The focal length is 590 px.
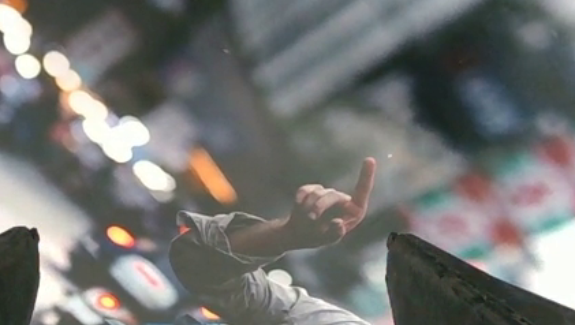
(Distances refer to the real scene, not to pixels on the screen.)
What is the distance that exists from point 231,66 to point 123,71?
3.1 cm

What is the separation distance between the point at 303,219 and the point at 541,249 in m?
0.064

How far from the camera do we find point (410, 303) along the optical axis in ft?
0.439

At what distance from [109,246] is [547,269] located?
13.4 centimetres

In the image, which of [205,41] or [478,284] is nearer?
[478,284]

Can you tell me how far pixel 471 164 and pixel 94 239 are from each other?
0.122m

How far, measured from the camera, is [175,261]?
0.639 feet

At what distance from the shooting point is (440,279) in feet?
0.380

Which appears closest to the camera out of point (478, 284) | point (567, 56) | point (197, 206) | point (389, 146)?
point (478, 284)

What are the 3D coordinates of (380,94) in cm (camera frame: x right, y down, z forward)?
(2.2, -1.7, 15.0)

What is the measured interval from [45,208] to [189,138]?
6.3 cm

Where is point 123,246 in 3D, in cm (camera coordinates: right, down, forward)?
(-5.6, 2.9, 19.5)

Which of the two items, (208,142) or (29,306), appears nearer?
(29,306)

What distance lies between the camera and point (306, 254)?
183 millimetres

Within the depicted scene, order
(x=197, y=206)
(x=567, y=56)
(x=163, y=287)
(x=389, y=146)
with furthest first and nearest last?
(x=163, y=287) > (x=197, y=206) > (x=389, y=146) > (x=567, y=56)

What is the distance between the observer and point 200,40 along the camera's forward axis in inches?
5.90

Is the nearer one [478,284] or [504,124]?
[478,284]

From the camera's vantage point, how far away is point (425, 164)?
0.519 feet

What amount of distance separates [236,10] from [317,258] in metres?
0.080

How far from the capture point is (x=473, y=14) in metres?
0.135

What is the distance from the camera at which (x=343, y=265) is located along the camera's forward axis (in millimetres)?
182

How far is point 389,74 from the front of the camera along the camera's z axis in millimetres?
146

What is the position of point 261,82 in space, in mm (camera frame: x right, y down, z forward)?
(-7, -21, 153)
